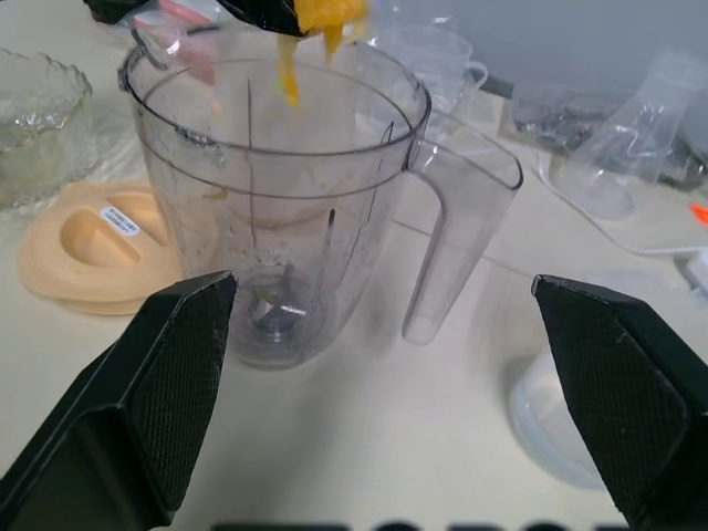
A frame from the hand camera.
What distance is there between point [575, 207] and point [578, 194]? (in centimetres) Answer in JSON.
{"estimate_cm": 2.0}
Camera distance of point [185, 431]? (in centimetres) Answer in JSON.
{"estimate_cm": 7.0}
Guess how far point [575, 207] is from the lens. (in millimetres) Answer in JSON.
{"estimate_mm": 452}
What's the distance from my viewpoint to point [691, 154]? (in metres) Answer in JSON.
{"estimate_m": 0.505}
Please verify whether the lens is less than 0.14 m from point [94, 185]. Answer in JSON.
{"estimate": false}
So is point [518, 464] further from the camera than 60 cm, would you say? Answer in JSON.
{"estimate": false}
